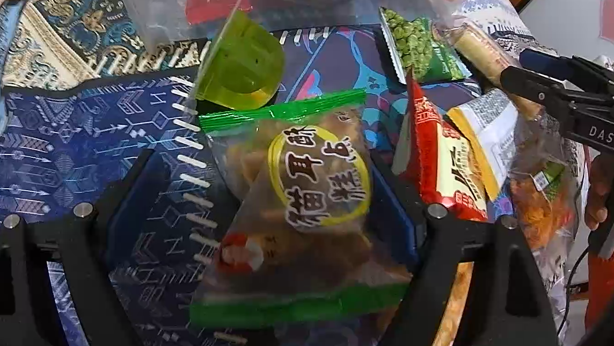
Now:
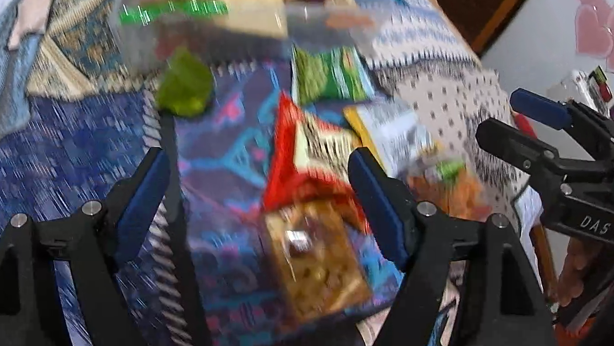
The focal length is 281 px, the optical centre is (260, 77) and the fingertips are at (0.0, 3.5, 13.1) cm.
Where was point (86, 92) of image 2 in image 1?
[82, 77]
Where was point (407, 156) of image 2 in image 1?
[513, 158]
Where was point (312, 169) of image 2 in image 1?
[462, 202]
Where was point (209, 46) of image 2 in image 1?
[263, 6]
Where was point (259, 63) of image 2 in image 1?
[332, 30]
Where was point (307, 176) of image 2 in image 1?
[454, 210]
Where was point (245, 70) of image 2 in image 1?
[316, 39]
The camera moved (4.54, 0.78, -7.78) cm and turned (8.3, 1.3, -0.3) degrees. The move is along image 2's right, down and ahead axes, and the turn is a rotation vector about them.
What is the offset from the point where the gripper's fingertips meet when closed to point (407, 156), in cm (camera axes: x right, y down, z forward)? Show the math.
Same point in image 1: (513, 158)
Lens distortion: too large to triangulate
Depth by eye ≈ 19.6 cm
Right of the camera ≈ 11.7 cm
Down from the camera ≈ 6.3 cm
Offset = (right, down, depth) - fingertips = (11.7, 6.3, 19.6) - (0.0, 3.5, 13.1) = (11.7, 2.8, 6.5) cm
Is that point where the fingertips would close? no
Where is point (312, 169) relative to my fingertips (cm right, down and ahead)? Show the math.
Same point in image 1: (462, 202)
Lens distortion: too large to triangulate
Depth by eye ≈ 15.2 cm
Right of the camera ≈ 3.0 cm
Down from the camera ≈ 5.3 cm
Offset = (right, down, depth) - fingertips = (3.0, 5.3, 15.2) - (0.0, 3.5, 13.1) = (3.0, 1.8, 2.1) cm
Is that point where the fingertips would close? no
